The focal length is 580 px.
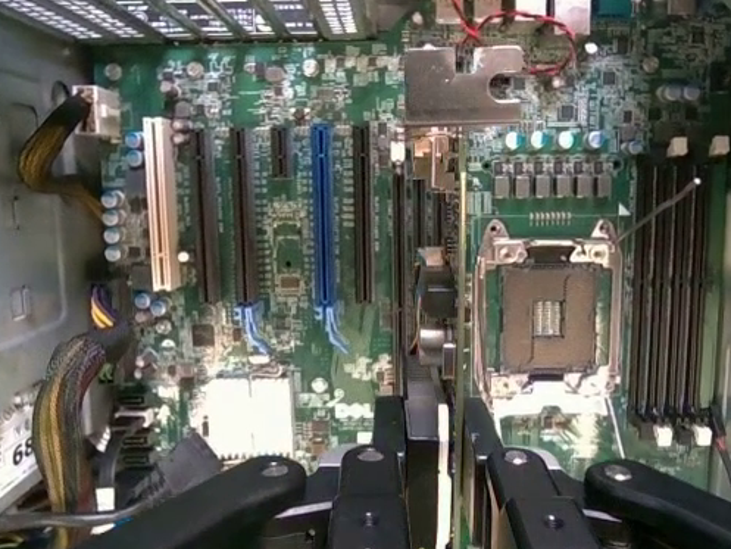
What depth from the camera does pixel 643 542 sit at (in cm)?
9.7

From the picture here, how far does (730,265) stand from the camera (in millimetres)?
289

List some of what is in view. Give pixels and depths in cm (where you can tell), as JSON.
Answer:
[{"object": "gpu", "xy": [431, 311]}, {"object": "CPU socket", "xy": [547, 317], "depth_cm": 30.0}, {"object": "silver end bracket", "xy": [464, 83]}]

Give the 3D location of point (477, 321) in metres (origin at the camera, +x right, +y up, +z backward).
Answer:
(0.059, -0.024, -0.302)

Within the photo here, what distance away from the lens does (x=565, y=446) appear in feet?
1.019

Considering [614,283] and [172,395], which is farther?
[172,395]

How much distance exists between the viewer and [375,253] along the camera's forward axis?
300 millimetres

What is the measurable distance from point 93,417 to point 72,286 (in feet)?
0.230

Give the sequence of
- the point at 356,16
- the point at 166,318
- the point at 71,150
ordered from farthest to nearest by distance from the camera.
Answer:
the point at 166,318
the point at 71,150
the point at 356,16

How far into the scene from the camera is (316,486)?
0.350ft

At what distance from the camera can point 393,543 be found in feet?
0.264

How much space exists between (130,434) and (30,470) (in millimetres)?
51

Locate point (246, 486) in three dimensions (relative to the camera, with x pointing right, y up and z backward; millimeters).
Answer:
(-20, -36, -99)

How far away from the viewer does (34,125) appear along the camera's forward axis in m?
0.260

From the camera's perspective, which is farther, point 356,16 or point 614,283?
point 614,283

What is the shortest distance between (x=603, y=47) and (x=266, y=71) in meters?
0.169

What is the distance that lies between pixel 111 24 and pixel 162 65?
38 millimetres

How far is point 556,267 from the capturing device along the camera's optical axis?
0.965 feet
